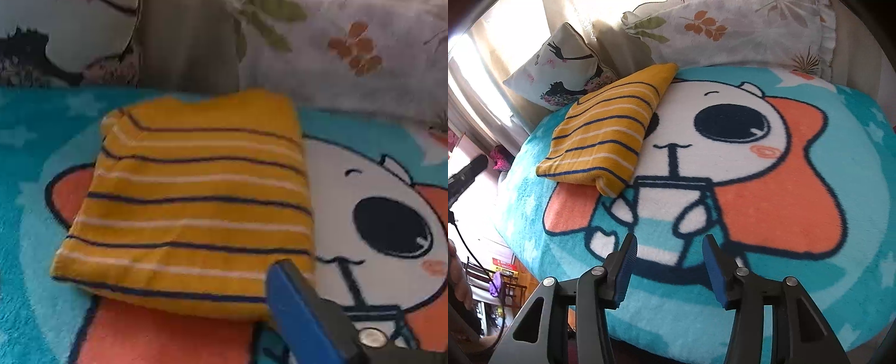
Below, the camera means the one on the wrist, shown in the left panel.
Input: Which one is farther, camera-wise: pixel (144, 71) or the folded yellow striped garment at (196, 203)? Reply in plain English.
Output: Looks like pixel (144, 71).
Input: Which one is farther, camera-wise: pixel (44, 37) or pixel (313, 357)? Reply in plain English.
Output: Looks like pixel (44, 37).
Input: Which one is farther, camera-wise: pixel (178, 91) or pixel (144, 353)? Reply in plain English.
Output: Looks like pixel (178, 91).
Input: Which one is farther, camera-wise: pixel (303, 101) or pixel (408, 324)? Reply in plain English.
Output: Looks like pixel (303, 101).
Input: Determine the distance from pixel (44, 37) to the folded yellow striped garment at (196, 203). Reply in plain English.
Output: Approximately 11.0 in.
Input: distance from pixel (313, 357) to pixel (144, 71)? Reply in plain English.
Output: Close to 20.0 in.
